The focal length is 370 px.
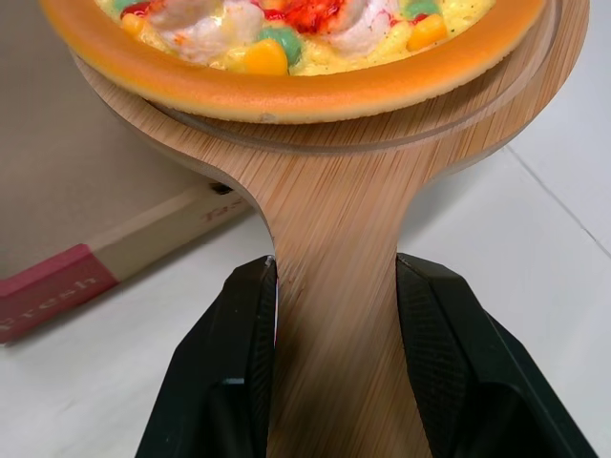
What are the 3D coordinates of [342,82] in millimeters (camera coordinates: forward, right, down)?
(95, 9, -37)

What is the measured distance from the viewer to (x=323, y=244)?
0.099 m

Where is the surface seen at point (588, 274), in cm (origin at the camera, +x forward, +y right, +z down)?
(21.7, 16.4, 2.7)

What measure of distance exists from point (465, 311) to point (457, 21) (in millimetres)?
96

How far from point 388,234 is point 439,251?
0.109 meters

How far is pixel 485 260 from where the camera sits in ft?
0.663

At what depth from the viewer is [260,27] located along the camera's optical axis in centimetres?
10.4

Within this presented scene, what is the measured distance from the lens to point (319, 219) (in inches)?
3.99

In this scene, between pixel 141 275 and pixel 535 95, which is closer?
pixel 535 95

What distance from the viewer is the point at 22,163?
17.1 centimetres

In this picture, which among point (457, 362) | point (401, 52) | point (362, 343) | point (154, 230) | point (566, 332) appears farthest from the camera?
point (566, 332)

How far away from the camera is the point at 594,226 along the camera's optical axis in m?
0.237

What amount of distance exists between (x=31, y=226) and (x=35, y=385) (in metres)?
0.066

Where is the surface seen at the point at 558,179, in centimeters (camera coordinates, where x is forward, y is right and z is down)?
(24.6, 16.6, -3.3)

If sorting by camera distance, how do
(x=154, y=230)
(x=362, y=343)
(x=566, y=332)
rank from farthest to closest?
(x=566, y=332) → (x=154, y=230) → (x=362, y=343)

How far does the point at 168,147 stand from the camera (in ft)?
0.362

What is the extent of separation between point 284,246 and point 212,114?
39 millimetres

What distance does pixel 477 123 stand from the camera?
11.5 cm

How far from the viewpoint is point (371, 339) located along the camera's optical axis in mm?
90

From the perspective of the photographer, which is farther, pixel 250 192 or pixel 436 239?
pixel 436 239

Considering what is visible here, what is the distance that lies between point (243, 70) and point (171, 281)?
0.338 ft

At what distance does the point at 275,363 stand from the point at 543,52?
0.132m
